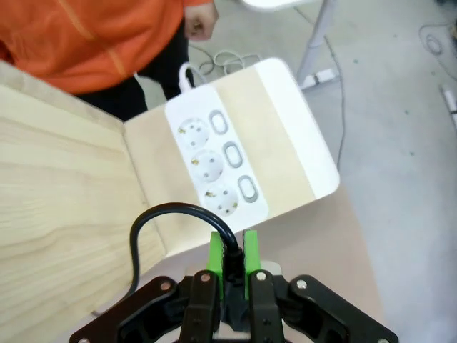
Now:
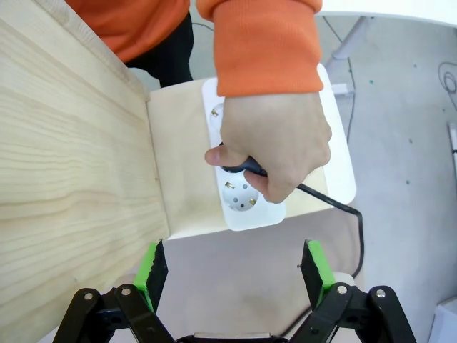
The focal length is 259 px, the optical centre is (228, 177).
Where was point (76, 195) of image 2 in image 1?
[58, 232]
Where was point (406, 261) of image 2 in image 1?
[426, 232]
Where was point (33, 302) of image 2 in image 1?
[29, 321]
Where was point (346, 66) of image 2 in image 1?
[327, 51]
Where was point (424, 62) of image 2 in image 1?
[404, 30]
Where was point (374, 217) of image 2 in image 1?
[385, 195]
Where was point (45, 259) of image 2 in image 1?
[36, 287]
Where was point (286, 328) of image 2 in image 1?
hidden
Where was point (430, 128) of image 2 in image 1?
[424, 94]
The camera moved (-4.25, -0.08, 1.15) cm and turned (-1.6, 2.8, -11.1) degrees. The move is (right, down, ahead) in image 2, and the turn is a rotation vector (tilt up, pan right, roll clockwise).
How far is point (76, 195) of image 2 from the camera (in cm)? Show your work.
Same point in image 1: (58, 232)
Lens distortion: too large to triangulate
Depth by eye ≈ 14.0 cm
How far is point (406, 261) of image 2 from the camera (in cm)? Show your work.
Same point in image 1: (426, 232)
Lens distortion: too large to triangulate
Depth by eye ≈ 123.8 cm
